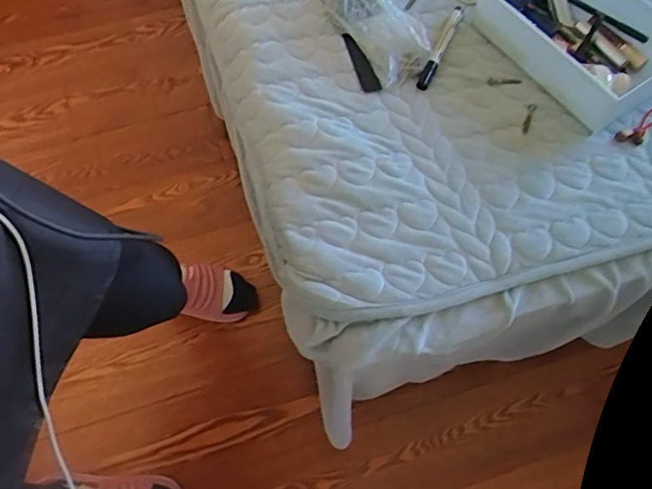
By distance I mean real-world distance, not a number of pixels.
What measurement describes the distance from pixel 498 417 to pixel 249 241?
1.851 feet

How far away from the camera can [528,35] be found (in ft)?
2.050

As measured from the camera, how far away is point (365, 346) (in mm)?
516

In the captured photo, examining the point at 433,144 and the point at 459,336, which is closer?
the point at 459,336

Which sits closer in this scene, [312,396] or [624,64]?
[624,64]

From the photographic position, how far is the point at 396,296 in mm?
518

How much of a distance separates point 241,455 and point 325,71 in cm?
64.7

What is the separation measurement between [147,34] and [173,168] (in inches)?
13.76

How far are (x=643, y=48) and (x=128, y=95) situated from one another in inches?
38.24

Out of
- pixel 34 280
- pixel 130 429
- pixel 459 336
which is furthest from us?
pixel 130 429

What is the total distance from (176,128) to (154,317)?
66.5 cm

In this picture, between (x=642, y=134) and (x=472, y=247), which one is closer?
(x=472, y=247)

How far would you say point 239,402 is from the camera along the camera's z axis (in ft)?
3.080

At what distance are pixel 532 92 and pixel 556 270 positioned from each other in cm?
23.2

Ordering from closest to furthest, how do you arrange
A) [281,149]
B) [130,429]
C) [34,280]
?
[34,280], [281,149], [130,429]

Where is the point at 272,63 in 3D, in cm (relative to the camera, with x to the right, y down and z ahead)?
(-6.5, -22.2, 64.9)

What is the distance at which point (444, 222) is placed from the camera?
56.0 centimetres

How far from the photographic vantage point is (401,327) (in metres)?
0.521

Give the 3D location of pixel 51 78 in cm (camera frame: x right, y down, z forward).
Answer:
(-61.1, -36.9, 118.5)

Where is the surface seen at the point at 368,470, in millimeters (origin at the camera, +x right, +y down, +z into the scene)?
(73, 389, 911)

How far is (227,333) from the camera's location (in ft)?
3.212

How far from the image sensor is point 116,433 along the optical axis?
3.017ft

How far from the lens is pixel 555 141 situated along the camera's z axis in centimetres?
61.3
